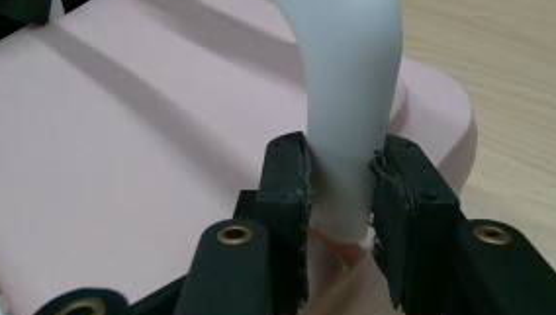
Q: Tell me which of the surface at [26, 278] and the surface at [541, 47] is more distant from the lens.
A: The more distant is the surface at [541, 47].
Q: Can you tell me which is farther away, the surface at [175, 167] or the surface at [231, 96]?
A: Probably the surface at [231, 96].
Q: If I'm looking through this camera, how far away is the surface at [134, 16] in millimetres?
A: I'd say 214 mm.
Q: Which sits further from the lens, the surface at [91, 206] or the surface at [280, 89]?
A: It would be the surface at [280, 89].
Q: Judging from the image, how far is the surface at [541, 47] from the surface at [231, 96] in millimetres?
A: About 310 mm, straight-line.
Q: How much is the distance from the surface at [91, 206] to the surface at [134, 16] in millimetres?
A: approx 114 mm
